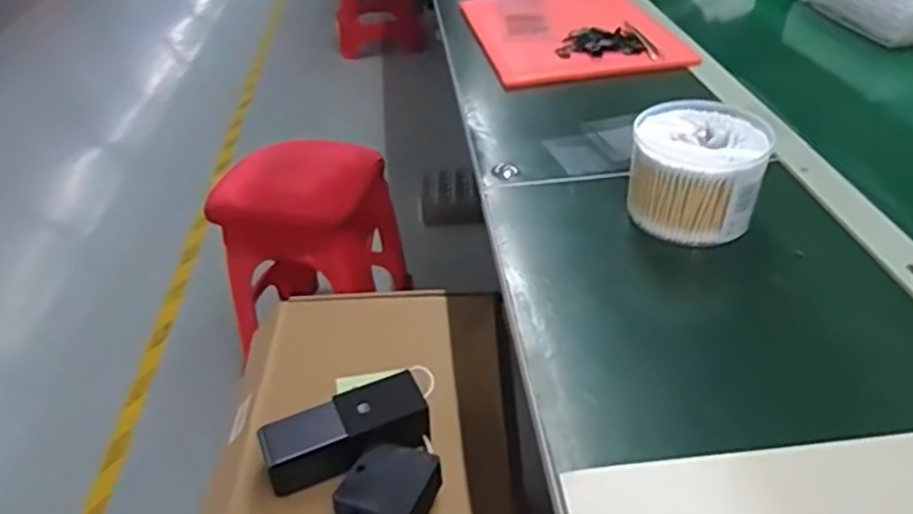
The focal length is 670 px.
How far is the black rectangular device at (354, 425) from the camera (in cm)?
64.3
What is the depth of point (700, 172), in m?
0.539
